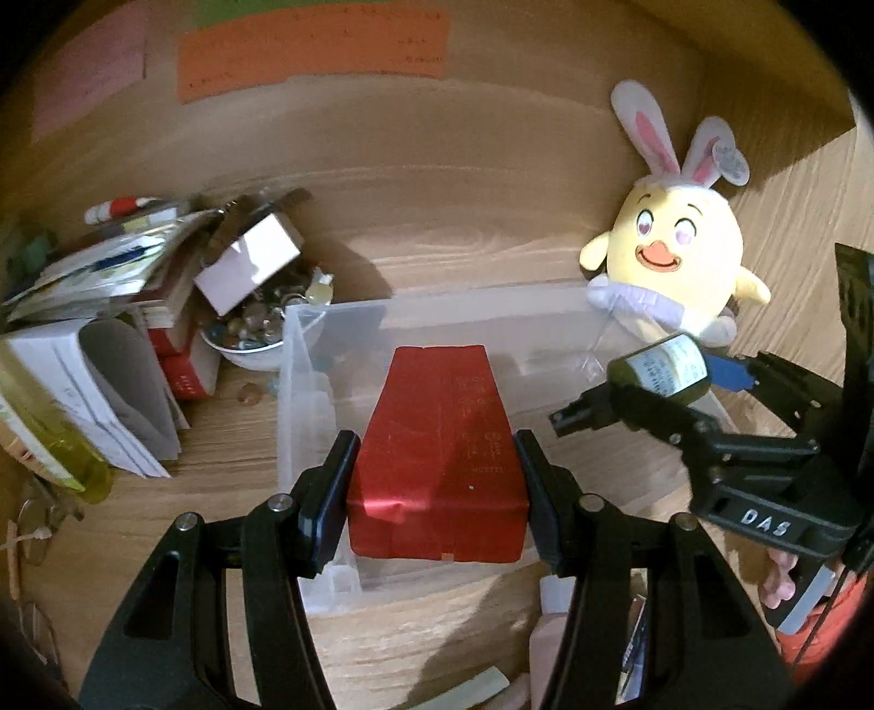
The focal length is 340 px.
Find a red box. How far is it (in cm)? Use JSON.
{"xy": [438, 484], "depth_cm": 8.9}
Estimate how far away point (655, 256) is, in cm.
25.3
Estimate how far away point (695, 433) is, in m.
0.100
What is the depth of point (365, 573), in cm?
15.4
